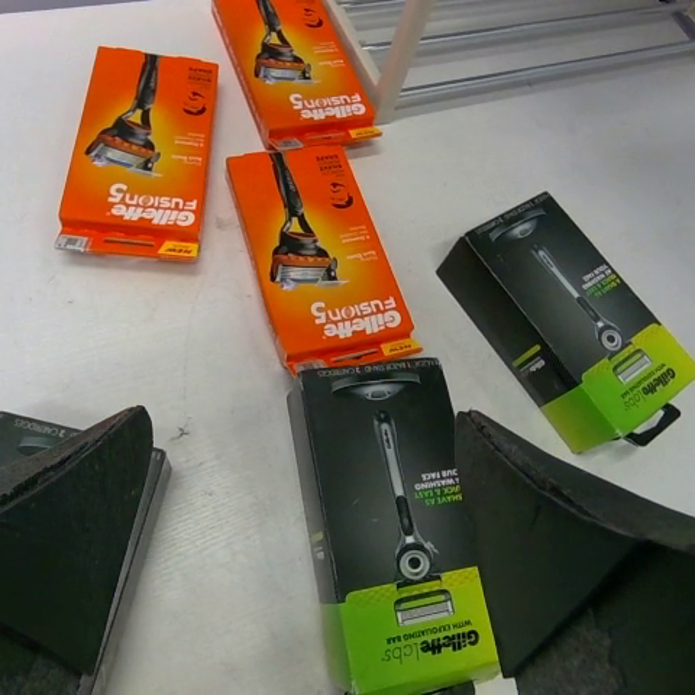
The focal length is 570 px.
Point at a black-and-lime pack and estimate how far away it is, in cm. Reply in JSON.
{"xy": [603, 368], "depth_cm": 40.0}
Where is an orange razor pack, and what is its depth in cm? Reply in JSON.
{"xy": [303, 87], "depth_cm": 49.0}
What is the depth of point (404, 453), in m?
0.35
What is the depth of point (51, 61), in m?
0.48
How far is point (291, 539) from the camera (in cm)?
36.8
